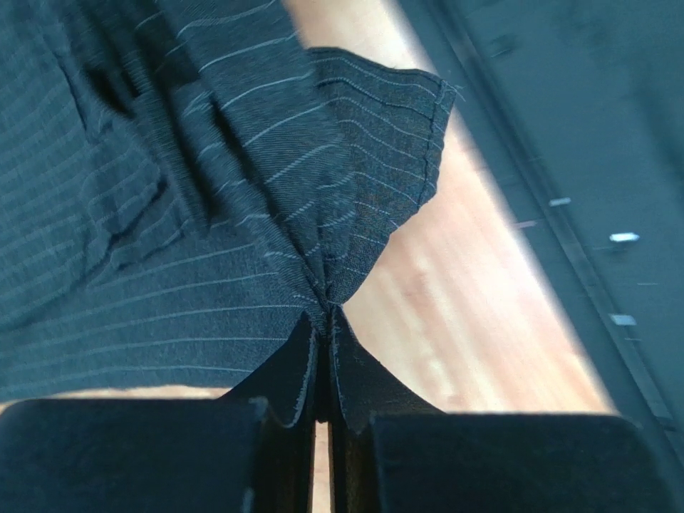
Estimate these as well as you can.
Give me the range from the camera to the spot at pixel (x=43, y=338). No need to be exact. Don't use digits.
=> twenty-nine centimetres
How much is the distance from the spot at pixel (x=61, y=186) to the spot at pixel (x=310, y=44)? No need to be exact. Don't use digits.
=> seventeen centimetres
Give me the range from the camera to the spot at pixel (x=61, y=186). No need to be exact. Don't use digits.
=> twenty-seven centimetres
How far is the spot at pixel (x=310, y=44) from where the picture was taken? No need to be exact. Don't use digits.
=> twenty-five centimetres
